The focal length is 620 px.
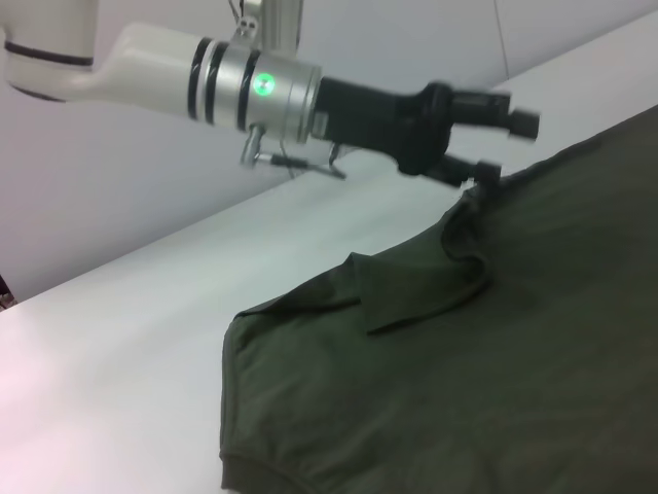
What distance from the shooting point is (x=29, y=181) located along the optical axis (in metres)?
0.769

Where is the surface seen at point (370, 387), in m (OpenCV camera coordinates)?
(0.023, 0.089, 0.400)

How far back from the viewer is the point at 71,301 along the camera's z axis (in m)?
0.722

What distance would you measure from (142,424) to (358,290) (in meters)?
0.193

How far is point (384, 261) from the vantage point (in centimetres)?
52.5

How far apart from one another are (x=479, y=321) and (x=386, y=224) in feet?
0.727

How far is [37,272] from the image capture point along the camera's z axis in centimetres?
80.6

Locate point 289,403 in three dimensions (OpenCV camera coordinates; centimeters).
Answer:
(-3.0, 10.2, 41.1)

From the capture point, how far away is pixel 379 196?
709 millimetres

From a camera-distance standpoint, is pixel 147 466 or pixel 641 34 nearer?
pixel 147 466

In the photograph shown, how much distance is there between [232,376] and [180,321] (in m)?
0.143

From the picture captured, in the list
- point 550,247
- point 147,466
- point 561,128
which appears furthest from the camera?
point 561,128

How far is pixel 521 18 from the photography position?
3.159ft

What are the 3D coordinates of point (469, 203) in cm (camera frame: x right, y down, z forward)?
(12.6, -4.3, 58.3)

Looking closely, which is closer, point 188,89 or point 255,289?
point 188,89

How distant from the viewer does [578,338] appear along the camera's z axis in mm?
382

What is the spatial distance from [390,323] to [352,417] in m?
0.095

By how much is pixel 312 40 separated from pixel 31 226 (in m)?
0.437

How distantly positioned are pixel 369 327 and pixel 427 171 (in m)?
0.125

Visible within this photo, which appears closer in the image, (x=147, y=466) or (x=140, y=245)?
(x=147, y=466)

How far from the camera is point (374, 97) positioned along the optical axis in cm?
44.3

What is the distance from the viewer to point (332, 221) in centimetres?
68.3

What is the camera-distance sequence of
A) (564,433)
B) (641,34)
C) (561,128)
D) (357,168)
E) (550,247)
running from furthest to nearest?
(641,34) → (357,168) → (561,128) → (550,247) → (564,433)
